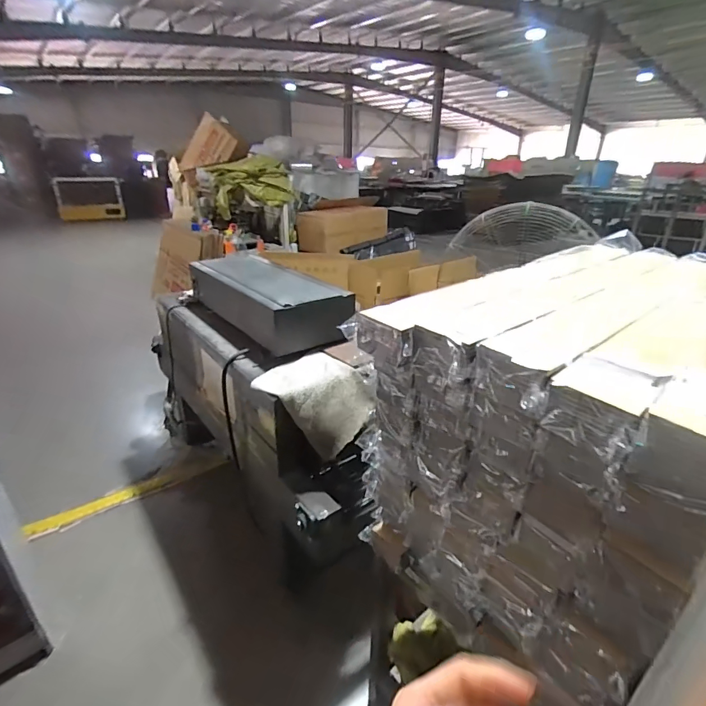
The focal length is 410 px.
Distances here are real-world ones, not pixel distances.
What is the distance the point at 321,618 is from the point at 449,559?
92.3 cm

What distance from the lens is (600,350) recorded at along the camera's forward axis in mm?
541

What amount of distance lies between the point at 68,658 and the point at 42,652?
3.22 inches

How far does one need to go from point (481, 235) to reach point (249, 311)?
3.927ft

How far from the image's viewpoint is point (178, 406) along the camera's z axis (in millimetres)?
2115

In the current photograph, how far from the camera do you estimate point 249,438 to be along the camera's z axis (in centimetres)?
143.9

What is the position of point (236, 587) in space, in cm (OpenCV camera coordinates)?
(-48.4, 97.3, 169.6)

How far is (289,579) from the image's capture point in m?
1.390

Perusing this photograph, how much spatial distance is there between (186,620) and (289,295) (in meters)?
1.363

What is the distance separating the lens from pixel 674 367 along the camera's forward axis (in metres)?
0.488

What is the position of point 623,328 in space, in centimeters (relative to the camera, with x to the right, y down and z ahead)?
(40.3, -3.6, 60.7)

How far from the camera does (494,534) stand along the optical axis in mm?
635

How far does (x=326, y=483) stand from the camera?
135.6cm

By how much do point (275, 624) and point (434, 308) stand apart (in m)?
1.280

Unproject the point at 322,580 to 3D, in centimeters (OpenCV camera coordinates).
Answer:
(-10.4, 79.0, 141.7)

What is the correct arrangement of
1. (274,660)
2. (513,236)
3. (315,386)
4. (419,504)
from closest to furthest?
(419,504) < (315,386) < (274,660) < (513,236)

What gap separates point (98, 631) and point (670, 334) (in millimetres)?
1917

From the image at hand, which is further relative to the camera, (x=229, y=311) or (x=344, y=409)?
(x=229, y=311)

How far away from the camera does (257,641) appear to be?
135.3cm

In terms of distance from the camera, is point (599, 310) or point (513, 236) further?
point (513, 236)

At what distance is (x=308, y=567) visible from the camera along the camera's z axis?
1405mm

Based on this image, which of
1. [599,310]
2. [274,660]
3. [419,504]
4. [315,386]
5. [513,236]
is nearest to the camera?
[599,310]

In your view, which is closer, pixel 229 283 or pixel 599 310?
pixel 599 310
